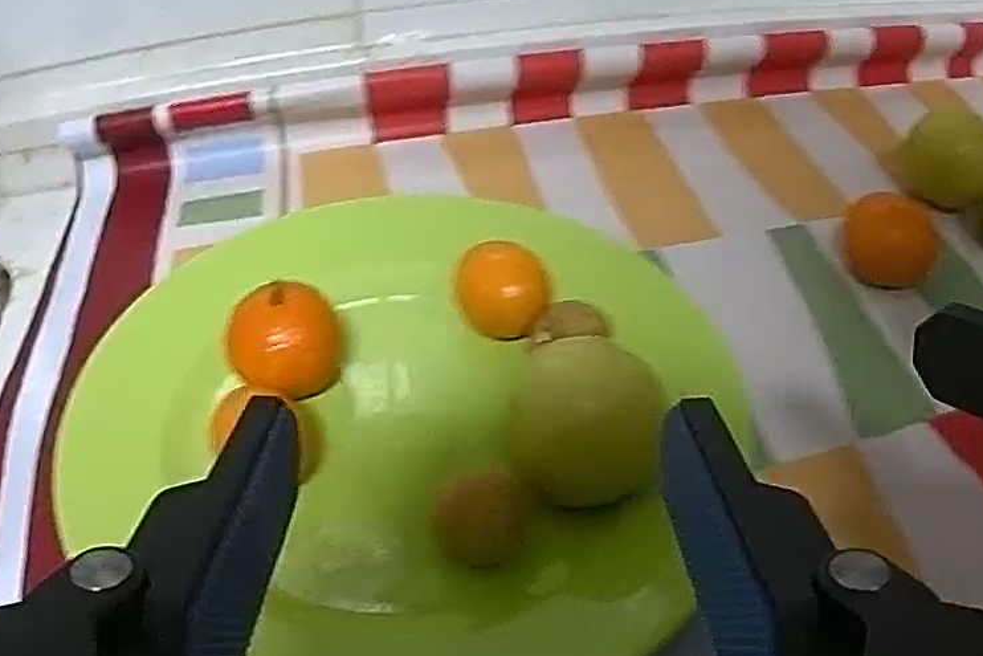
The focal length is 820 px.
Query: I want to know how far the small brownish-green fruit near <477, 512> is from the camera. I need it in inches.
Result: 8.2
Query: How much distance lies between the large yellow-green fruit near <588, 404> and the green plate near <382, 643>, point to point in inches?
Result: 3.4
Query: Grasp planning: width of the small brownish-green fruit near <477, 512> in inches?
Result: 1.0
